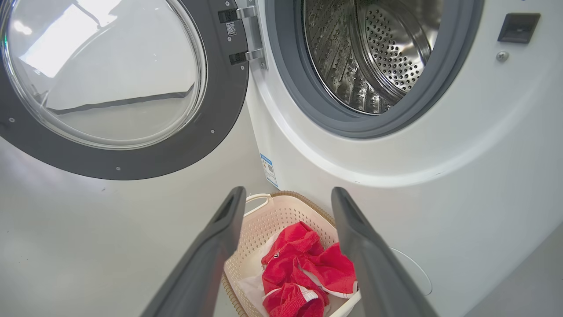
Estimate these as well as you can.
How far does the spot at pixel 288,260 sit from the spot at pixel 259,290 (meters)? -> roughly 0.082 metres
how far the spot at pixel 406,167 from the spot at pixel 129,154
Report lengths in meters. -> roughly 0.521 metres
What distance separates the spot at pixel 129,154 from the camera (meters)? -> roughly 0.451 metres
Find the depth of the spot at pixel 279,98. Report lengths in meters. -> roughly 0.487 metres
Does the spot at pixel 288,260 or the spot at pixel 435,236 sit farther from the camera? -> the spot at pixel 288,260
